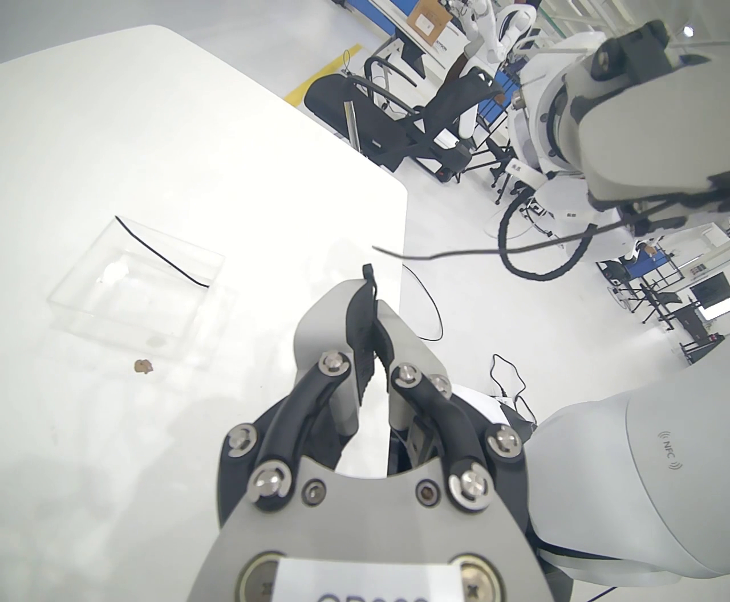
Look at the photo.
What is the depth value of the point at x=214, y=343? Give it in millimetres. approximately 250mm
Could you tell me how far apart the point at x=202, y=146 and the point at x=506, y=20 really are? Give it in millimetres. approximately 2563mm
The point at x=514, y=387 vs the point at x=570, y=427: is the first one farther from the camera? yes
